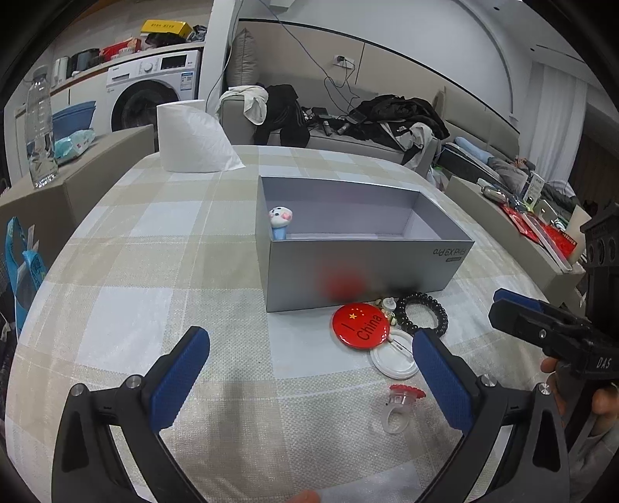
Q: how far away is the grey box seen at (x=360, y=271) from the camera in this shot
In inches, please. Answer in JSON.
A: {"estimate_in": 6.3}
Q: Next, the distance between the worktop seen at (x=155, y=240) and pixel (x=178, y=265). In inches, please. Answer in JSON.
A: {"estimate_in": 2.0}
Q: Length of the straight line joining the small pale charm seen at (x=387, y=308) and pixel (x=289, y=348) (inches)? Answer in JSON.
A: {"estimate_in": 3.2}
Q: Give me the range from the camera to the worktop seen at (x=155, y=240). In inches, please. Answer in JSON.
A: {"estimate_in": 7.9}
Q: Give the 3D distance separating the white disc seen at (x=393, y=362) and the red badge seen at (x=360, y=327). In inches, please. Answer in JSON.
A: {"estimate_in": 1.4}
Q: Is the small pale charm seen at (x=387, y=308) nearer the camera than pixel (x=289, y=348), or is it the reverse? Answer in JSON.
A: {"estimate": "pixel (x=289, y=348)"}
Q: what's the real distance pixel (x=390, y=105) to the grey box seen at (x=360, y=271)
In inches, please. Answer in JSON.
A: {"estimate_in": 61.0}
